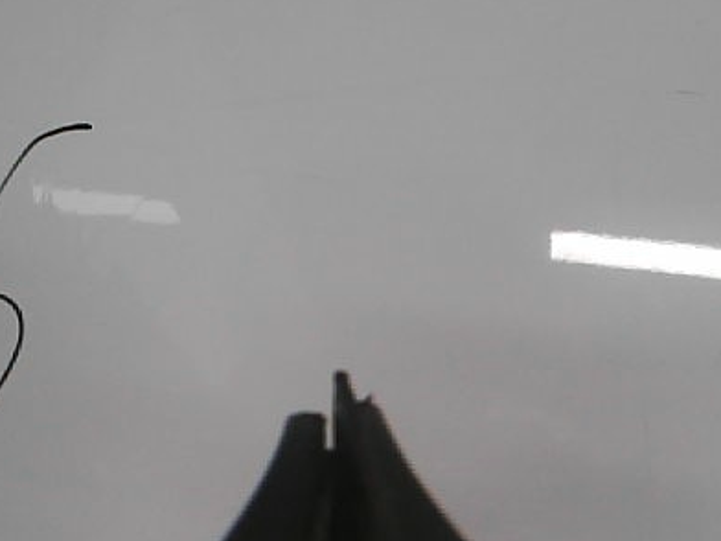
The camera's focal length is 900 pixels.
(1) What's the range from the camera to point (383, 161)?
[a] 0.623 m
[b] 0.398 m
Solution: b
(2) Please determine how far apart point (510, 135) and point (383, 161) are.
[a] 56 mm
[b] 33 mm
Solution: a
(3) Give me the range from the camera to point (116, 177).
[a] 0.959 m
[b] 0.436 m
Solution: b
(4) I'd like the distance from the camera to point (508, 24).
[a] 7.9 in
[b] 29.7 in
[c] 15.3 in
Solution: c
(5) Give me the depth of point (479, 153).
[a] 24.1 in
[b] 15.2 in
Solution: b
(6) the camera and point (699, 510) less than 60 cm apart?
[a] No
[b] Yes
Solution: b
